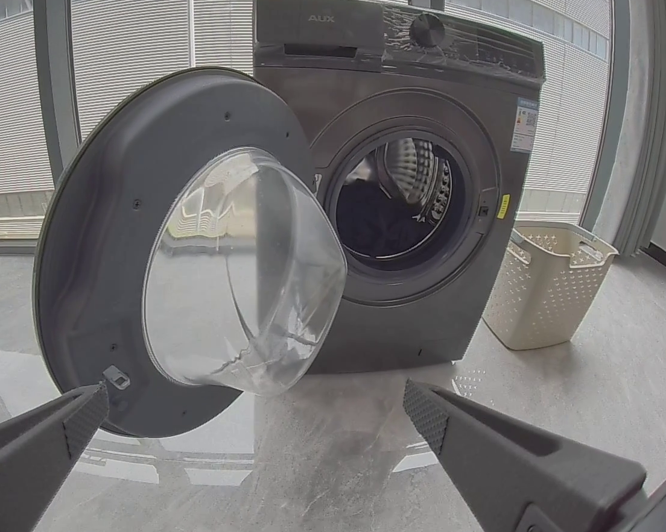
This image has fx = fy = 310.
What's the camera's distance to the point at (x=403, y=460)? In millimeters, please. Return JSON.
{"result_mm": 648}

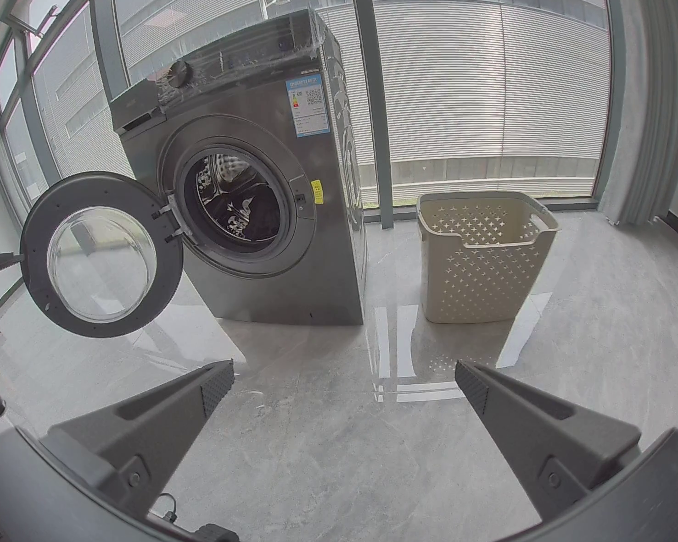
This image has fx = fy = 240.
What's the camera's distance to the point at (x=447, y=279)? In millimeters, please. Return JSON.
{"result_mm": 615}

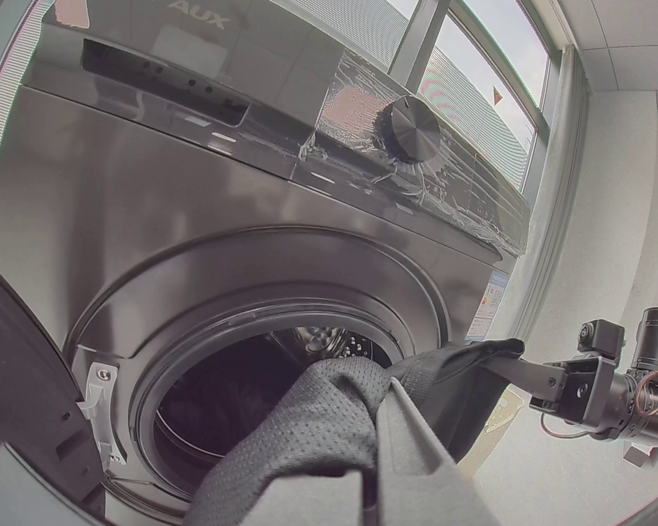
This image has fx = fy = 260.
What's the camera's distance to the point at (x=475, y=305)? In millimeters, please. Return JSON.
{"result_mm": 331}

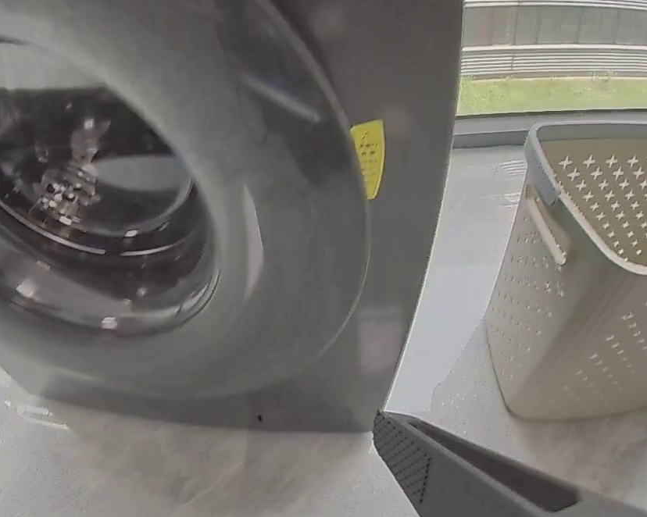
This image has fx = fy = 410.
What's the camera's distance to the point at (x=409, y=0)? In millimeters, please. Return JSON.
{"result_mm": 183}

